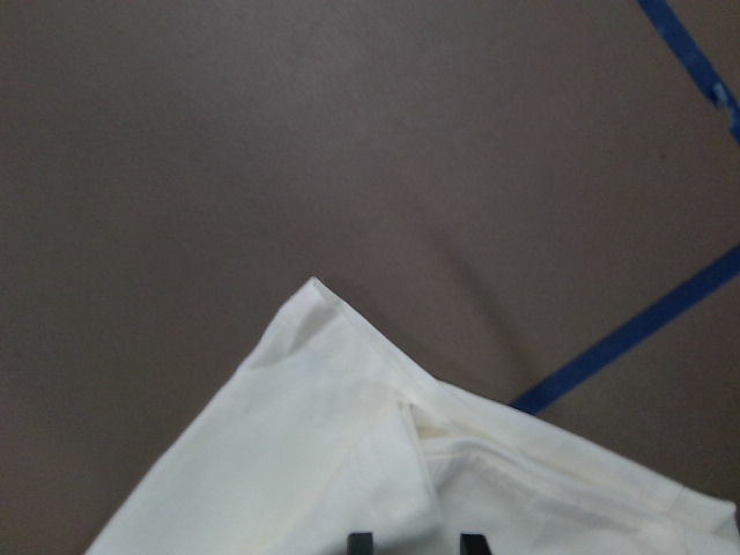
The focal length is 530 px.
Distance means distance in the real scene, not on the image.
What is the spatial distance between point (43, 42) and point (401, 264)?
0.608ft

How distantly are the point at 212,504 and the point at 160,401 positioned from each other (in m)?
0.05

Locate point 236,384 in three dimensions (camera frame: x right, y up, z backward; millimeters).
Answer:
(-56, -45, -221)

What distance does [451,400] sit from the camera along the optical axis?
0.720 feet

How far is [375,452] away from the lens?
218 mm

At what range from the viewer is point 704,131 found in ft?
0.74

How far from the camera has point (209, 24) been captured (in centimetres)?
23.2

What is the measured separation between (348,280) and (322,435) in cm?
6.5

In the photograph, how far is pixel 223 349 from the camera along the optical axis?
0.23 meters

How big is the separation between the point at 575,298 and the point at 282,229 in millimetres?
127

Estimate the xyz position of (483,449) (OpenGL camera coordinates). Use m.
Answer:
(0.045, -0.070, -0.215)

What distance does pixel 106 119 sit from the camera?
232 millimetres

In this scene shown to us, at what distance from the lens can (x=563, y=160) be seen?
0.23m

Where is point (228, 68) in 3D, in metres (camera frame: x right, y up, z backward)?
(-0.062, 0.090, -0.231)

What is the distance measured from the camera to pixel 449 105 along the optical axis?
228 mm

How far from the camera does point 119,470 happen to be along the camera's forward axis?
0.741ft

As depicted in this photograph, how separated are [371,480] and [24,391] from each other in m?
0.15

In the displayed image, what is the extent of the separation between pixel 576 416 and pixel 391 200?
11.9cm
